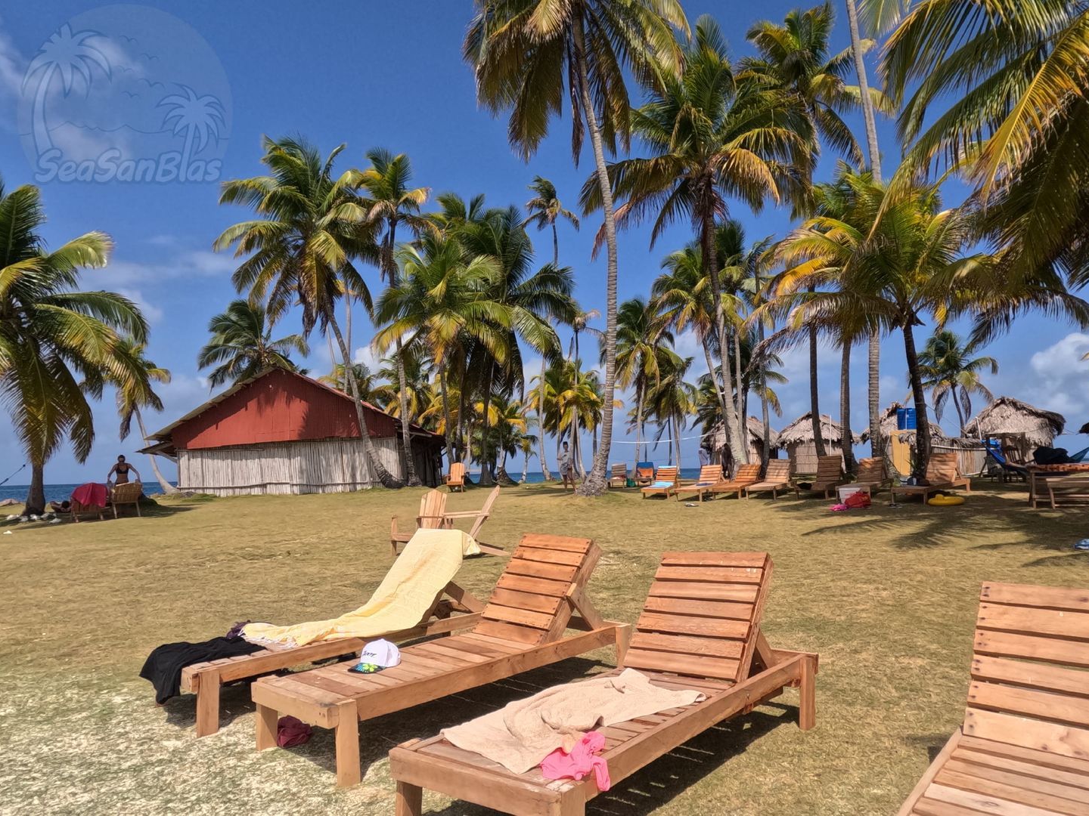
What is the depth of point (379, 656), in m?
4.688
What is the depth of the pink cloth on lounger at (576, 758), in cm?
303.9
